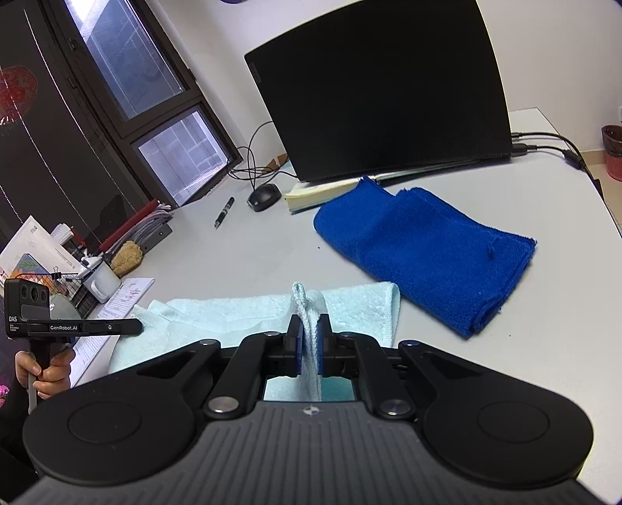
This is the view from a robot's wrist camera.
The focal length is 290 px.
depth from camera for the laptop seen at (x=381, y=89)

It's about 29.4 cm away.

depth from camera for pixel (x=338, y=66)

It's about 29.6 cm away.

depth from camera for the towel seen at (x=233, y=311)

It's about 29.2 cm away.

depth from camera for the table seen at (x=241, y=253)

It's about 43.3 cm away.

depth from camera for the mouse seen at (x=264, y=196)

It's about 53.3 cm away.

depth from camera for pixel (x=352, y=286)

It's about 25.9 cm away.

